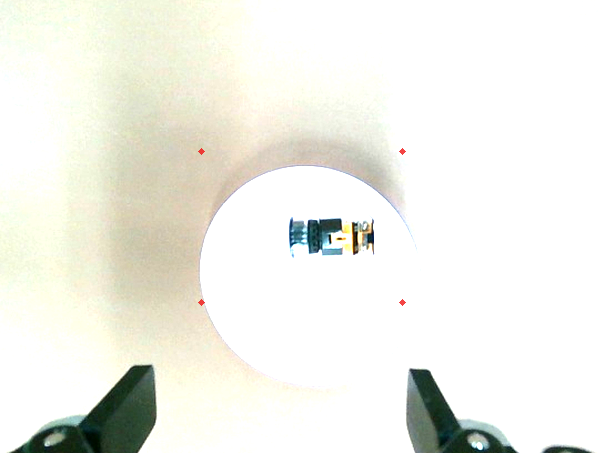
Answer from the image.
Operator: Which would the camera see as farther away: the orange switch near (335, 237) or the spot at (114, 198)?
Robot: The more distant is the spot at (114, 198).
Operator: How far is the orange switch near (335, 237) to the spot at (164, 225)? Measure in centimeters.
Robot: I'd say 17 cm.
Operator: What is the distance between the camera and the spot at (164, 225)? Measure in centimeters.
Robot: It's about 40 cm away.
